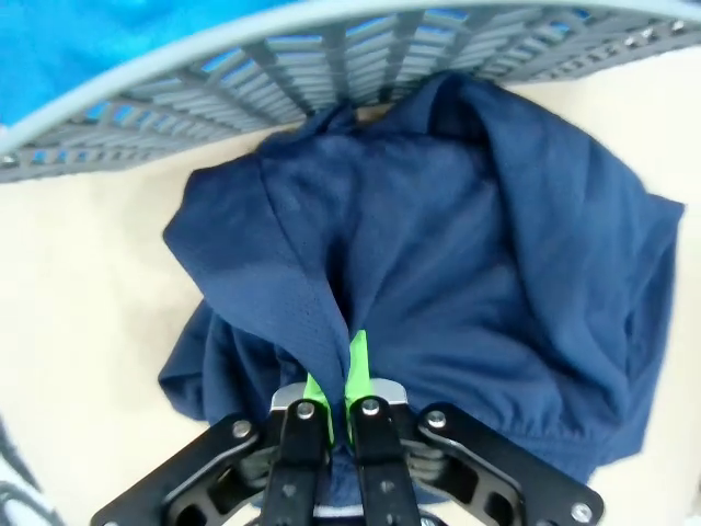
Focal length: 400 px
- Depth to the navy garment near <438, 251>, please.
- Close to 14.4 cm.
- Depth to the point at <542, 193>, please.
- Close to 13.9 cm.
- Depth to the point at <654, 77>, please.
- Close to 16.5 cm.
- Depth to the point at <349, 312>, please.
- Close to 13.4 cm.
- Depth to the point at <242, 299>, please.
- Close to 11.6 cm.
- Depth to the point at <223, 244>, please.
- Close to 12.2 cm.
